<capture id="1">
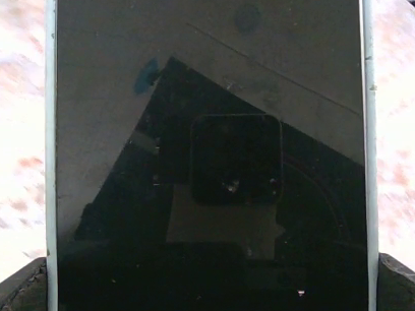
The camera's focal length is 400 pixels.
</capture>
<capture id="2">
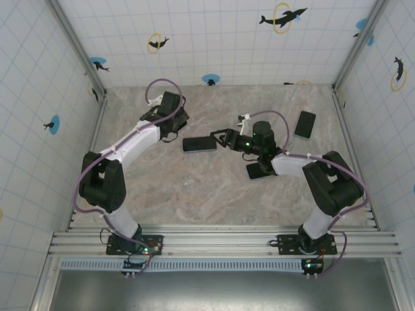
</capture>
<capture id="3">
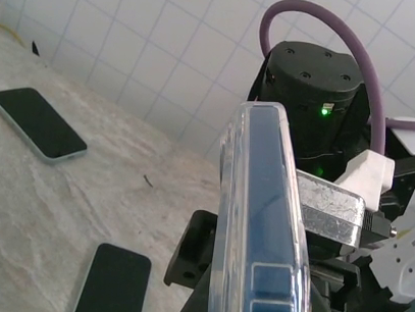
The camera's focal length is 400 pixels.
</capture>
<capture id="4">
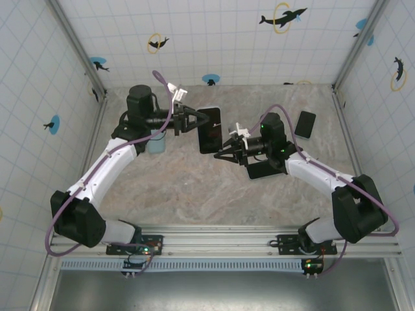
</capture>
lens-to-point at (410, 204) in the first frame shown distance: 32.3 cm
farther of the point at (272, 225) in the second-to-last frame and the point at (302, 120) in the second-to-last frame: The point at (302, 120) in the second-to-last frame
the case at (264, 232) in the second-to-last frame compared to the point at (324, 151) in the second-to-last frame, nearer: The case at (264, 232) in the second-to-last frame
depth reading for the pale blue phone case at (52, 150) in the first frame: 8.8 cm
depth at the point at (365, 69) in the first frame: 9.0 cm
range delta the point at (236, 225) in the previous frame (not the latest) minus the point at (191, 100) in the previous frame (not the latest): -71.9 cm
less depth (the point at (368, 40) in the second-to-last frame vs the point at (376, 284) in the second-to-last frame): The point at (376, 284) in the second-to-last frame
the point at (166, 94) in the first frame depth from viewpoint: 9.0 cm
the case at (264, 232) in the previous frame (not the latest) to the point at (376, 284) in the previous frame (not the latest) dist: 47.8 cm
